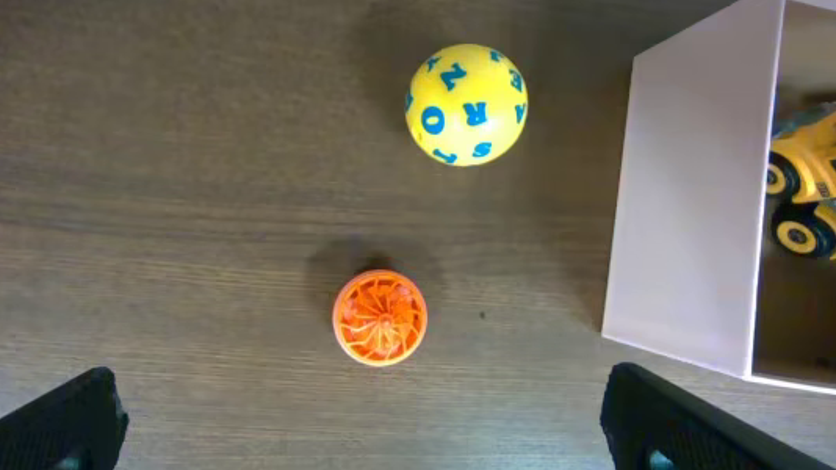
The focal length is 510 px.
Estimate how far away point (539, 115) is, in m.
0.33
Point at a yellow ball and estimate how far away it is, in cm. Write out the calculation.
Position in the image: (465, 101)
Edge pixels: (466, 44), (466, 165)
Span in pixels = 165 - 44 = 121 px
Real span ≈ 6.2 cm
Depth = focal length × real span / span in pixels = 510 × 6.2 / 121 = 26.1 cm
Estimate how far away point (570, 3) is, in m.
0.33
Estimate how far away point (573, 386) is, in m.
0.32
